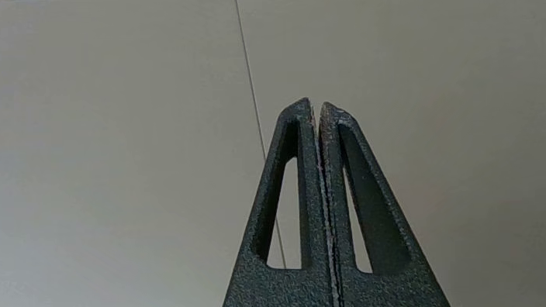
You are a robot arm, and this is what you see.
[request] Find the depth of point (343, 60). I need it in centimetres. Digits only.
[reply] 31.2
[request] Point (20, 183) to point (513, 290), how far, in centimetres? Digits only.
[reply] 47.8
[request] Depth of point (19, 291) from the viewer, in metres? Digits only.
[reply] 0.618
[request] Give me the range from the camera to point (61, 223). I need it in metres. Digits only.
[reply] 0.491
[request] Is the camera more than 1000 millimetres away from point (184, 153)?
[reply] Nope
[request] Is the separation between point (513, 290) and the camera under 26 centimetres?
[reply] Nope
